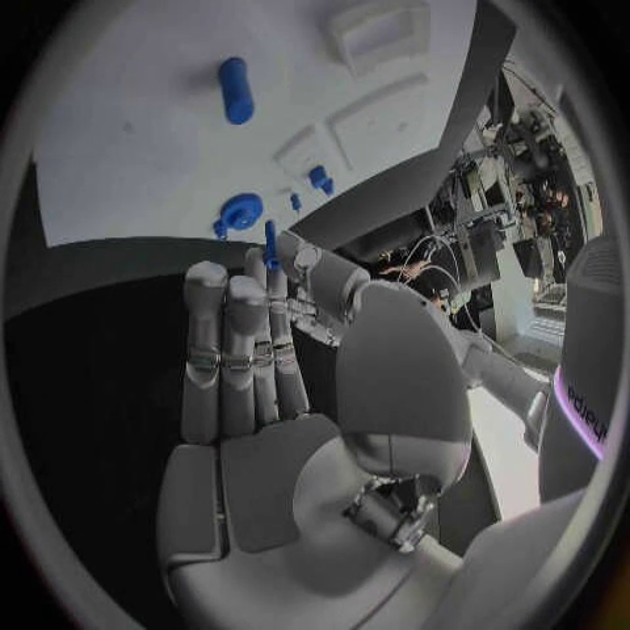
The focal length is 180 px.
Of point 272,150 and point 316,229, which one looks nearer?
point 272,150

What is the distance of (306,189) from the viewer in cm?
24.7

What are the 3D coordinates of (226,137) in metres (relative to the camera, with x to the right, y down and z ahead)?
(-0.073, -0.124, 0.114)

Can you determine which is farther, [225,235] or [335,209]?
[335,209]

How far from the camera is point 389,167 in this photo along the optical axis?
0.246 metres

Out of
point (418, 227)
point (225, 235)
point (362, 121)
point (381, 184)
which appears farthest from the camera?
point (418, 227)

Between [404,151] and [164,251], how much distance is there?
0.399 metres

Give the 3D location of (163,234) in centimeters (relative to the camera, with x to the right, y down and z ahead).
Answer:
(-19.8, -8.6, 18.0)

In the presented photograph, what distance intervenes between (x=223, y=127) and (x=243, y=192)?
0.299 ft

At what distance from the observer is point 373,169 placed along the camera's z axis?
0.246 metres

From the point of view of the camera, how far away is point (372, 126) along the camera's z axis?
147 mm

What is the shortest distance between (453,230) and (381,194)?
1.038 m

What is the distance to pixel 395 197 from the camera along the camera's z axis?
392 millimetres

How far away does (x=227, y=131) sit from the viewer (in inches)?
4.33

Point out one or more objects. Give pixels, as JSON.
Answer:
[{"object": "small blue peg", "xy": [272, 243]}]

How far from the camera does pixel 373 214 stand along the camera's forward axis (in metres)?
0.477

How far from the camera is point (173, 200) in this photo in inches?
5.61

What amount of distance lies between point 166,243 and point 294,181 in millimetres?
203
